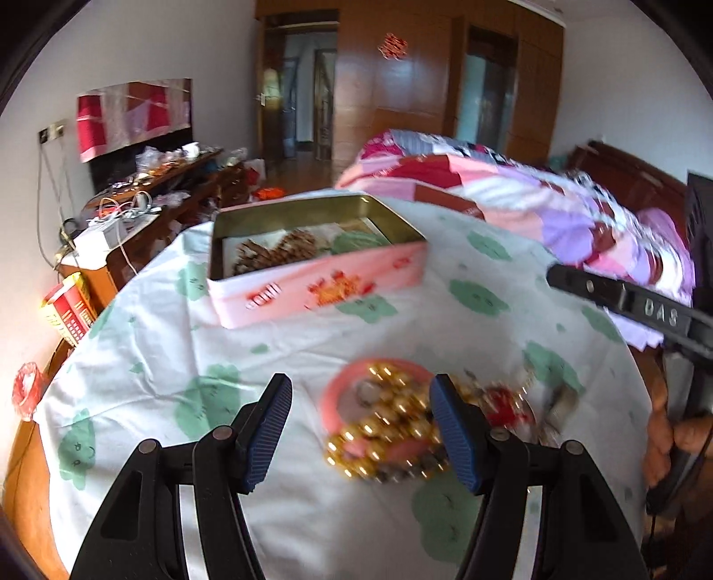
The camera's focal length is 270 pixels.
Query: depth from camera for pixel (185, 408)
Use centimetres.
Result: ~14.9 cm
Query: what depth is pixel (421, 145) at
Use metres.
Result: ~1.188 m
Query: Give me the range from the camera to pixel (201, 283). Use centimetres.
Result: ~24.9 cm
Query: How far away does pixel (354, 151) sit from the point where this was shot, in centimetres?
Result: ~281.1 cm
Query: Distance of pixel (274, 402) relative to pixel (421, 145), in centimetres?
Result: ~143.3 cm
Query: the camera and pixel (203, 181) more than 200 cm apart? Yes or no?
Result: no
